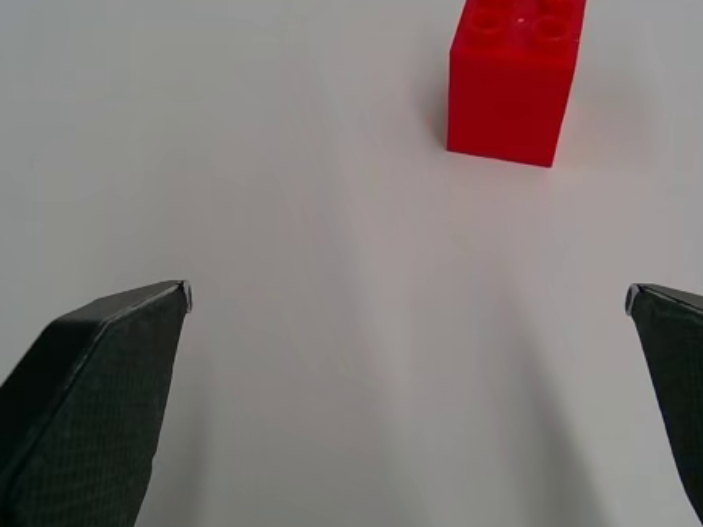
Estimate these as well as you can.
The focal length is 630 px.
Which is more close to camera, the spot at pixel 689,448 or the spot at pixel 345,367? The spot at pixel 689,448 is nearer.
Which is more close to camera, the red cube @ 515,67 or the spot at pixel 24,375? The spot at pixel 24,375 is nearer.
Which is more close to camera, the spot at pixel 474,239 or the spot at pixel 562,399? The spot at pixel 562,399 is nearer.
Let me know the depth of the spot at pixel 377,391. It's roughly 14.0 cm from the lens.
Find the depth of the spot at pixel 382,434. The camera is 13.4 cm from the spot at pixel 382,434.
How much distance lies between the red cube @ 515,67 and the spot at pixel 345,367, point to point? They're about 8.3 cm apart.
